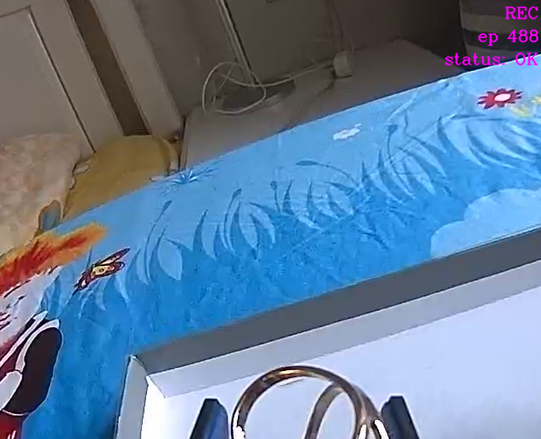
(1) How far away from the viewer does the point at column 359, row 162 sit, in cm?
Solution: Roughly 35.9 cm
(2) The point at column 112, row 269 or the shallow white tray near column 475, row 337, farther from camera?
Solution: The point at column 112, row 269
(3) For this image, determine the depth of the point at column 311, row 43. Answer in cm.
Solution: Roughly 108.5 cm
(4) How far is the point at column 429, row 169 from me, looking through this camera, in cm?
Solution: Roughly 32.5 cm
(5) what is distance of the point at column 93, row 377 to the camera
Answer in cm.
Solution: Roughly 26.3 cm
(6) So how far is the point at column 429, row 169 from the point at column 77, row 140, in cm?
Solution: Roughly 93.2 cm
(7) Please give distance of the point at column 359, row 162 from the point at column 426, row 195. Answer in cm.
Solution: Roughly 7.0 cm
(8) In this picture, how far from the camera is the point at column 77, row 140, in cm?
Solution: Roughly 108.1 cm
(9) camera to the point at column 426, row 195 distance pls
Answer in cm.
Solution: Roughly 30.1 cm
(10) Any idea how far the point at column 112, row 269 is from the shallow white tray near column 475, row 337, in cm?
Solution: Roughly 24.8 cm
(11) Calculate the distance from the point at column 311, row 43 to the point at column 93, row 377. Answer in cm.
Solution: Roughly 96.4 cm
